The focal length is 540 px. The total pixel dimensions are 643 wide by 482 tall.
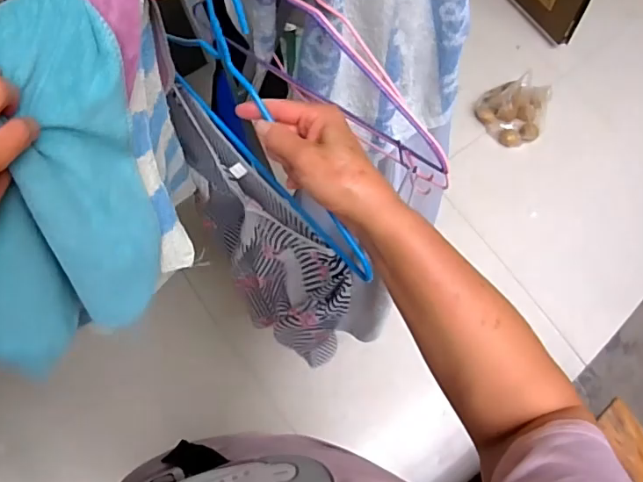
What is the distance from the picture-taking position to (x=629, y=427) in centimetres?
107.7

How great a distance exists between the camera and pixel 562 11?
6.270ft

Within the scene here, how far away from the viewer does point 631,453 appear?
40.51 inches

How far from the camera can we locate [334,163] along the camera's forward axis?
15.53 inches

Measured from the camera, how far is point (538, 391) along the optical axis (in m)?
0.37

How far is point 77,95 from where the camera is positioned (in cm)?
31.7

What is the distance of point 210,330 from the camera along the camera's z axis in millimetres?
1398

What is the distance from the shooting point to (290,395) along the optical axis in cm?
145.2

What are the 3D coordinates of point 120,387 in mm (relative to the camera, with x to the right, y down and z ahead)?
(-541, 408, 1366)

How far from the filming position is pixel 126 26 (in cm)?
32.3
